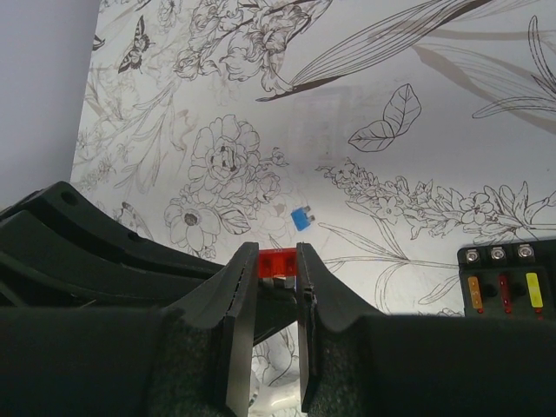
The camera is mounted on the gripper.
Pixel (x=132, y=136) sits 490 mm from the camera.
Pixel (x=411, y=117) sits 267 mm from the camera.
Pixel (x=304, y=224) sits 314 mm from the camera.
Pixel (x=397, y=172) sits 271 mm from the camera.
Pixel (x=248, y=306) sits 97 mm from the camera.
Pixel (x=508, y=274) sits 207 mm from the camera.
